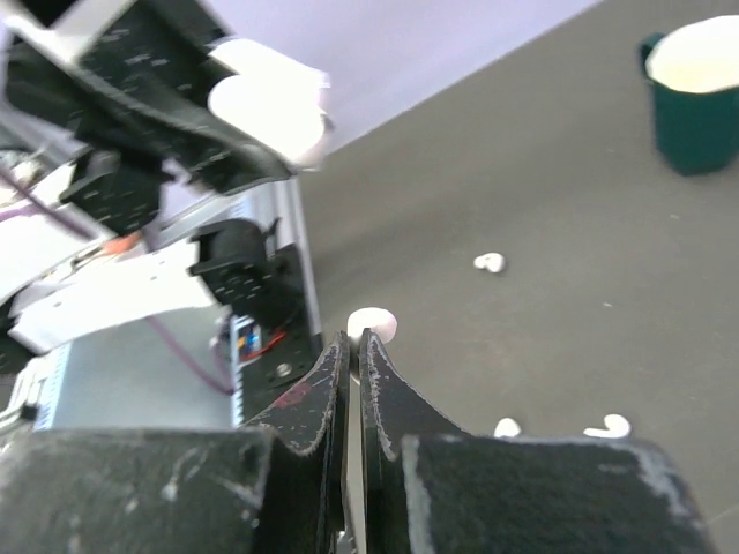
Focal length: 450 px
> Is it the case that the point at column 577, row 436 lies farther from the camera than the point at column 208, row 32?
Yes.
> Report the depth value at the point at column 543, row 53.
About 60.0 cm.
> Find the distance between the point at column 208, row 32 and the point at column 577, row 436.
About 38.3 cm.
> Is the point at column 377, row 189 farther from the camera than the point at column 651, row 239, or is it the other way around?
The point at column 377, row 189.
